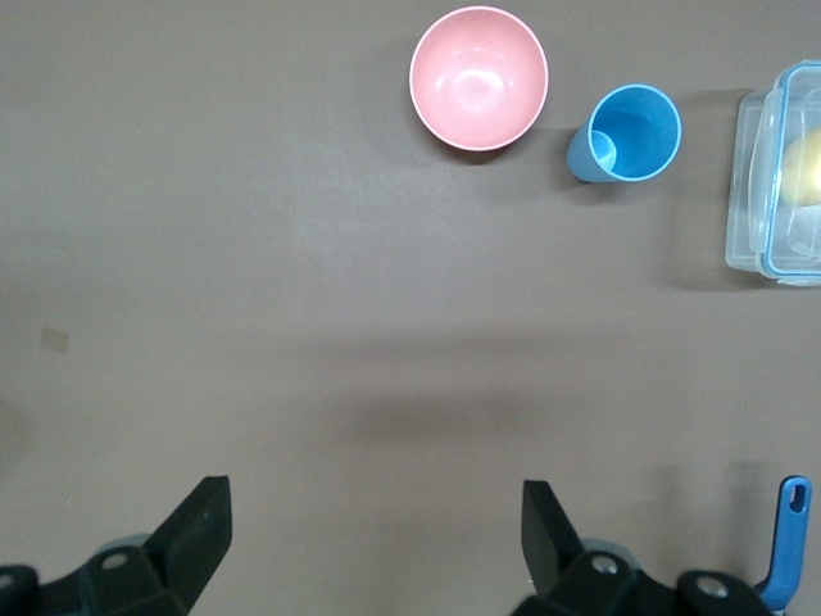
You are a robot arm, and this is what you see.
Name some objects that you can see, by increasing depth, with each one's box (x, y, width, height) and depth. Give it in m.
blue cup: [567, 83, 114, 99], 0.500 m
clear plastic container: [725, 60, 96, 226], 0.510 m
pink bowl: [409, 6, 139, 144], 0.518 m

